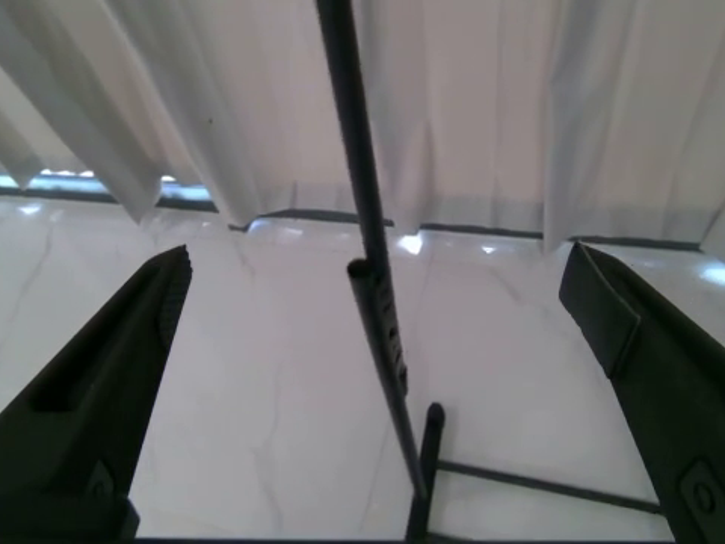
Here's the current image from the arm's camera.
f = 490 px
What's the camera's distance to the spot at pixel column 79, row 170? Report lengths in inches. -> 69.0 in or so.
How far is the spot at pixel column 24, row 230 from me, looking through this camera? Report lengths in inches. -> Close to 68.6 in.
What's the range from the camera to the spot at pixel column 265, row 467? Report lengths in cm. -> It's about 108.3 cm away.
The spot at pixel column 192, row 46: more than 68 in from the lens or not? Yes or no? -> no
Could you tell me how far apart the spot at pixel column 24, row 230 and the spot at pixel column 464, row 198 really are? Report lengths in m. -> My estimate is 1.575 m.
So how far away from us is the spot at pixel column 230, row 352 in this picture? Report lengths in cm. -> Roughly 129.0 cm.
